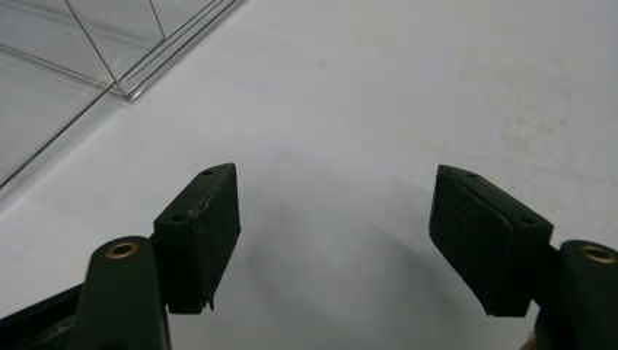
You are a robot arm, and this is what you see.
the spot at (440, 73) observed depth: 0.171 meters
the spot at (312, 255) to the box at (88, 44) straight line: 0.179 meters
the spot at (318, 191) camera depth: 0.129 meters
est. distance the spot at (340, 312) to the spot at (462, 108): 0.115 meters
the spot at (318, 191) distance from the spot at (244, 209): 0.030 meters
